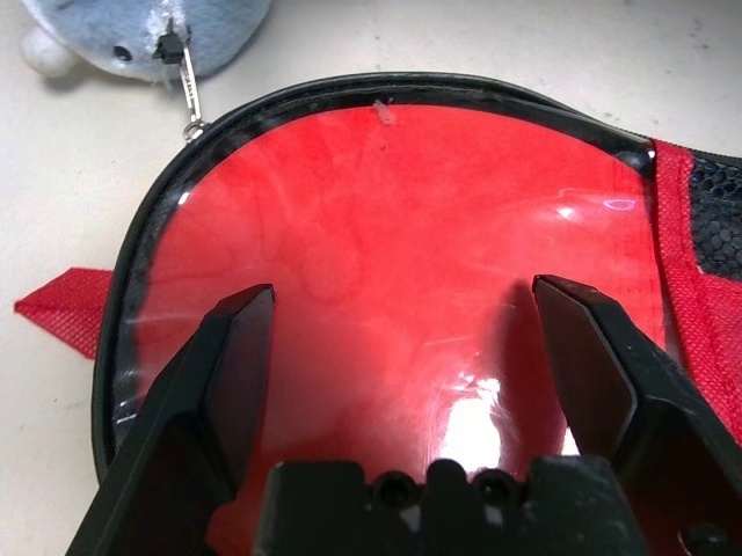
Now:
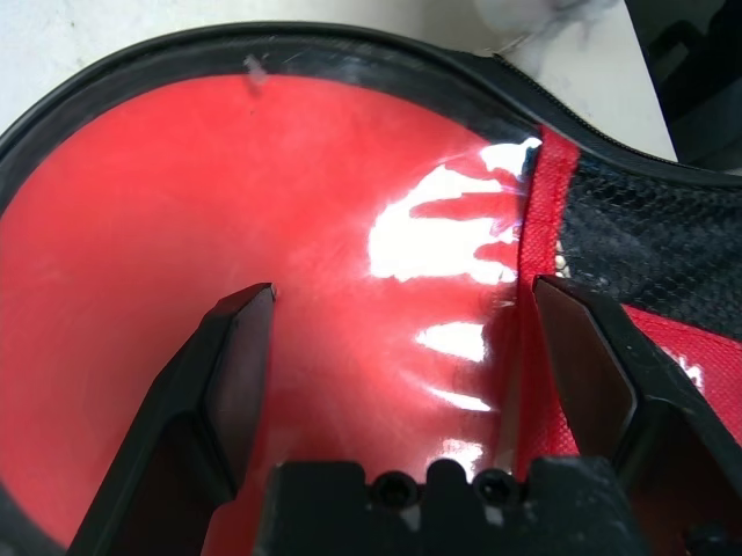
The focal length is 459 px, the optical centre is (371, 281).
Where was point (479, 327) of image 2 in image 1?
hidden
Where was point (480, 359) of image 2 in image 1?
hidden
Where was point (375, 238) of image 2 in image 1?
hidden
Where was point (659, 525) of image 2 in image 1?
on the gripper
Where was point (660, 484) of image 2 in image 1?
on the gripper
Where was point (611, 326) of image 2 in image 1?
on the gripper
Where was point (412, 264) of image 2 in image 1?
hidden
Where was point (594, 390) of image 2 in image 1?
on the gripper
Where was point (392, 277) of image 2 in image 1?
hidden
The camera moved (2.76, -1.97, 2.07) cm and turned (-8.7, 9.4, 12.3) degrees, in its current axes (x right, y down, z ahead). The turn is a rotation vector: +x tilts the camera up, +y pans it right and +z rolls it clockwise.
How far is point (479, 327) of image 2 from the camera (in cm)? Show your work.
Same point in image 1: hidden, so can't triangulate
Depth ≈ 12.7 cm
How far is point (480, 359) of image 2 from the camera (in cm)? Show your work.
Same point in image 1: hidden, so can't triangulate
Depth ≈ 12.6 cm
